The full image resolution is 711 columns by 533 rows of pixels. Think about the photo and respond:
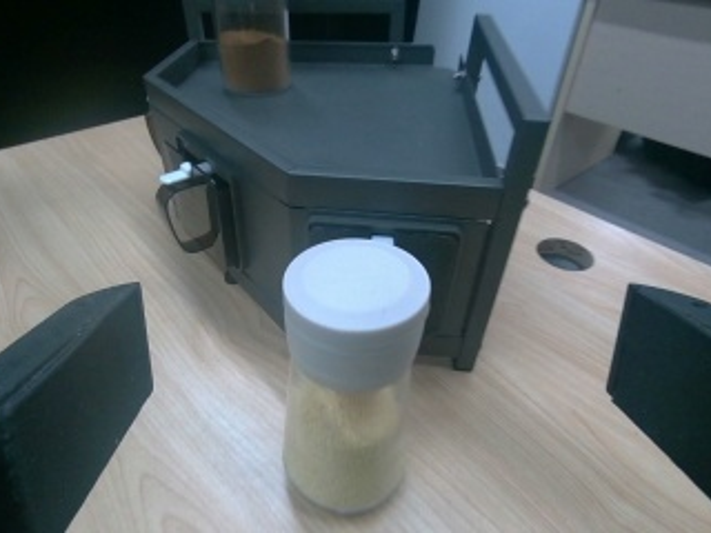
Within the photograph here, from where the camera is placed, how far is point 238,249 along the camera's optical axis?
14.48 inches

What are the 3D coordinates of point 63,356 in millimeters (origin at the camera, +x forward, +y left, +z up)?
(67, 42, -13)

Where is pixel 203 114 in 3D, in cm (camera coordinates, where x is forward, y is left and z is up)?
(33.0, 10.6, 10.6)

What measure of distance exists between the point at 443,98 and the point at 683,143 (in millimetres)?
1280

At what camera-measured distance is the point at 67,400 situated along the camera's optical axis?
6.6cm

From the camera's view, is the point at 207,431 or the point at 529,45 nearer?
the point at 207,431

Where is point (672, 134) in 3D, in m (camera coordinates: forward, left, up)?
(1.377, -0.880, 0.368)

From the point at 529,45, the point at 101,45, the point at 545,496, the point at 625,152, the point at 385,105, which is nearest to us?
the point at 545,496

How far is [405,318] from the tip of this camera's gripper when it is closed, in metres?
0.073

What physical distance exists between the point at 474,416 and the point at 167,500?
197mm

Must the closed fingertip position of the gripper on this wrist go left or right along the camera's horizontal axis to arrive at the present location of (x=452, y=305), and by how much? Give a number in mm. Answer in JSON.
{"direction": "right", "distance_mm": 58}

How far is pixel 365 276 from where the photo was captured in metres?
0.202

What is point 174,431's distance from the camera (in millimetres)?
302

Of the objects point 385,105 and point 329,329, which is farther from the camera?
point 385,105

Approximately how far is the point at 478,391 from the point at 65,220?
17.13 inches

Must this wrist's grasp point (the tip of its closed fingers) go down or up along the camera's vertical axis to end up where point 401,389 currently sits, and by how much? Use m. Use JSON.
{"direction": "down", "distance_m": 0.050}

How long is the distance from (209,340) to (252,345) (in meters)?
0.033

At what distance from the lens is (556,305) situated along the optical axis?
0.417 meters

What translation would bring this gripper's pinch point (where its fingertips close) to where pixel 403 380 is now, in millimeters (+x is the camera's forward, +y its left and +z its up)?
(113, -18, -45)

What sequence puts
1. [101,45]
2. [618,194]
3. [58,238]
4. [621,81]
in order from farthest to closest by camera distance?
1. [618,194]
2. [621,81]
3. [101,45]
4. [58,238]

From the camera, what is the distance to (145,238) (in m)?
0.468

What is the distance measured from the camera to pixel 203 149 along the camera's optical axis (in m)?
0.346

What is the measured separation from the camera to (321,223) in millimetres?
278

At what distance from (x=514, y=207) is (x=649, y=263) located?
28.7cm

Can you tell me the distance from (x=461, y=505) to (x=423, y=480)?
0.080 feet

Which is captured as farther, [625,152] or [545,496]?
[625,152]

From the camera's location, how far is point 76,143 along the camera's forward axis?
632 millimetres
